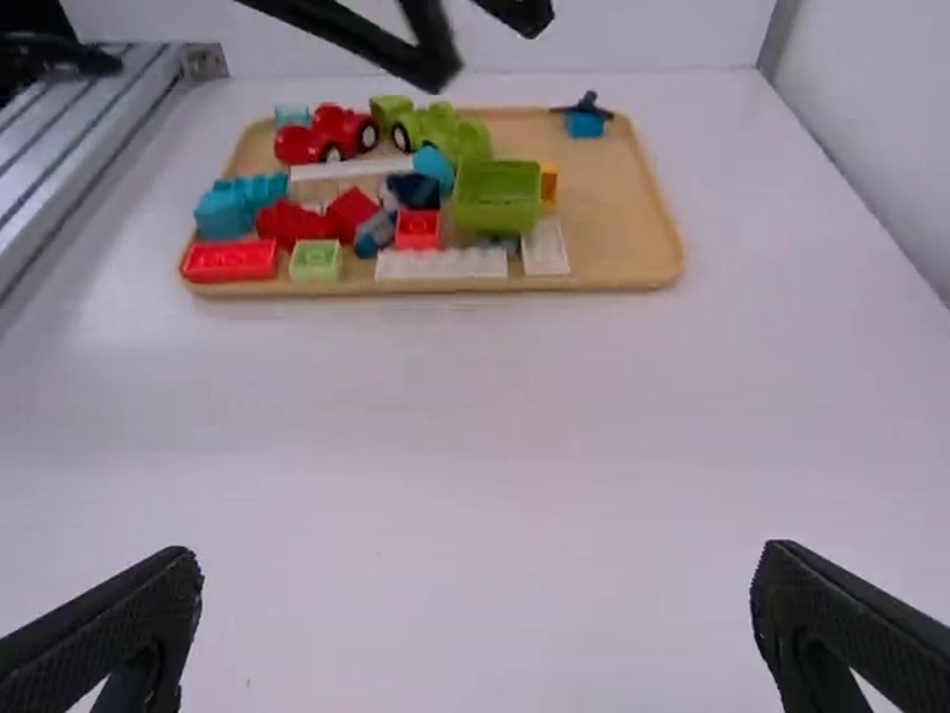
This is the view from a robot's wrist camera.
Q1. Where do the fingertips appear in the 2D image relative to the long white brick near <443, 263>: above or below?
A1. Below.

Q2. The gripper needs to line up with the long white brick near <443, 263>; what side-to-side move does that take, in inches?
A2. 1.1 in left.

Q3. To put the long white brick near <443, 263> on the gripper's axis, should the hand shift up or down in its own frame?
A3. Down.

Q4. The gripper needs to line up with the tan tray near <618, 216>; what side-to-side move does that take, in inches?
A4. 4.5 in right.

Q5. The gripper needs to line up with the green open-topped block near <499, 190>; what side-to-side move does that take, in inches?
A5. 0.6 in right.

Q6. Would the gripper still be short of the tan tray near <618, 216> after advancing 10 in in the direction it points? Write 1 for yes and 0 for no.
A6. 1

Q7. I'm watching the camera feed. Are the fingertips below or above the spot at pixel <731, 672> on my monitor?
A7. Above.

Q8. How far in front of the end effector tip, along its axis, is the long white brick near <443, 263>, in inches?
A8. 13.5 in.

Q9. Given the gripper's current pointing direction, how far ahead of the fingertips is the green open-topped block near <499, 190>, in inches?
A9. 15.9 in.

